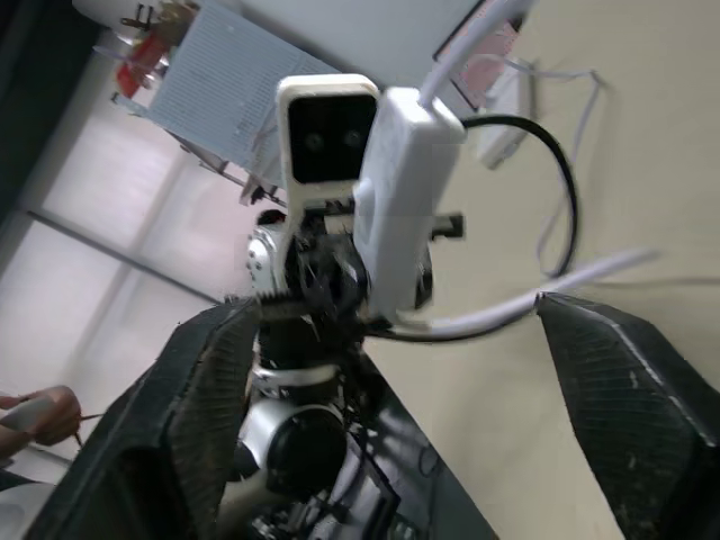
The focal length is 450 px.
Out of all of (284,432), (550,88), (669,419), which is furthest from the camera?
(550,88)

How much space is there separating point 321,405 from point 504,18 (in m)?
0.257

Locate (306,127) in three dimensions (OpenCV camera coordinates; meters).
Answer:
(-0.021, -0.063, 0.198)

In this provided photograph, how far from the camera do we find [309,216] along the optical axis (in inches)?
8.14

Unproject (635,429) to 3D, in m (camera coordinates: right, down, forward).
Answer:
(0.044, 0.025, 0.068)

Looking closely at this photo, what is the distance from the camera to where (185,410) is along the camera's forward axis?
0.063m

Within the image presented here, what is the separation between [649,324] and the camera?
0.073m

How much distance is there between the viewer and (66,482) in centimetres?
5.4

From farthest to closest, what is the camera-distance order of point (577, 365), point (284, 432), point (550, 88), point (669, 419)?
point (550, 88), point (284, 432), point (577, 365), point (669, 419)

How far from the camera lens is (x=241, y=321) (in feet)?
0.292

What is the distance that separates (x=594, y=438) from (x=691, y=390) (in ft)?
0.076

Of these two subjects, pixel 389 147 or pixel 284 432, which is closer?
pixel 389 147

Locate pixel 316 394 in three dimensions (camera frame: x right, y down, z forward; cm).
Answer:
(-2.6, 8.7, 30.9)

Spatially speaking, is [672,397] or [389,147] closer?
[672,397]

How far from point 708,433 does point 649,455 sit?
0.037 feet

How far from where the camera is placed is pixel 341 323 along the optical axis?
0.490 feet

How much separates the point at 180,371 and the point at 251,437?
266mm

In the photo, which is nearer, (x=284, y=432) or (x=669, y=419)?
(x=669, y=419)

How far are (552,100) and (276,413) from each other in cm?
44.9

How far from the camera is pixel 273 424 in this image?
11.83 inches

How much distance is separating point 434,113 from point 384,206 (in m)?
0.023

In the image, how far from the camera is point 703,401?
6.0 centimetres

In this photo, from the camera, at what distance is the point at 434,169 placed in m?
0.095
